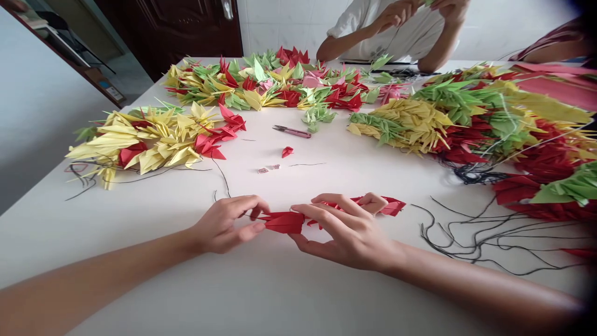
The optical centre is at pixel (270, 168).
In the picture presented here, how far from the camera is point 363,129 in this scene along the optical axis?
14.35 inches

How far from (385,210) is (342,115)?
356 mm

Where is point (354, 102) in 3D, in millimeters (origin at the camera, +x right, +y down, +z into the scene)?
(241, -250, 422)

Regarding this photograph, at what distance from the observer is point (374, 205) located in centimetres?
17.8

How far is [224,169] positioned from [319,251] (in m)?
0.242

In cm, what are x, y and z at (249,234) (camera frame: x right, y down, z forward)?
(-2.2, 9.0, 15.2)

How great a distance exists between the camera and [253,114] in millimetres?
425

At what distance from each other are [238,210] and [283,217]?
5.7cm

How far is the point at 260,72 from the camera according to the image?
0.426 m

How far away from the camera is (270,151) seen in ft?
1.113

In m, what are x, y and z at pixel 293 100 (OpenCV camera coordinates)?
(0.070, -0.276, 0.452)

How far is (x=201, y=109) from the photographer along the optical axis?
40.1 cm

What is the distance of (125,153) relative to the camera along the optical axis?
1.015 feet

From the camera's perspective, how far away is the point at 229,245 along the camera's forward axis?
0.153m

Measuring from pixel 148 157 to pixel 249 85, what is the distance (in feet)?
1.245

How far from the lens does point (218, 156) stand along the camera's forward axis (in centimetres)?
33.1

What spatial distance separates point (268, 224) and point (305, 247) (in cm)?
5.6
